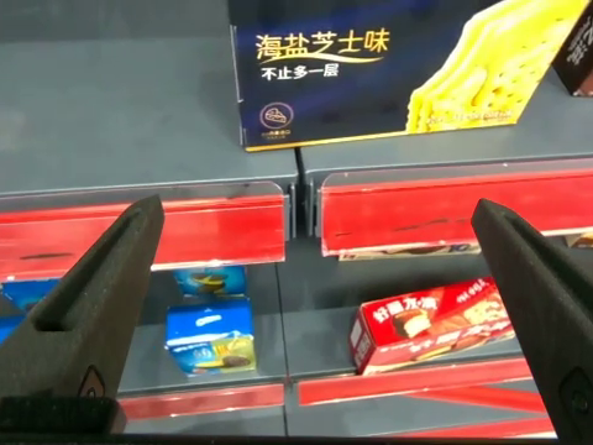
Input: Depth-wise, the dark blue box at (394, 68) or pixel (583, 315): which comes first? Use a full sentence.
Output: Of the dark blue box at (394, 68) and pixel (583, 315), the one in front from the camera's view is pixel (583, 315).
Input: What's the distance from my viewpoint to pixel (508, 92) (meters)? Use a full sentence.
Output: The depth of pixel (508, 92) is 0.222 m.
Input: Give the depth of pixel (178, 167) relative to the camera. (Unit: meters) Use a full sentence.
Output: Measured from the camera, pixel (178, 167) is 0.221 m away.
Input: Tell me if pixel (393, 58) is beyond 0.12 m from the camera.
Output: Yes
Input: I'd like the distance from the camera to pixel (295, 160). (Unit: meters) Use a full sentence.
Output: The depth of pixel (295, 160) is 0.231 m.
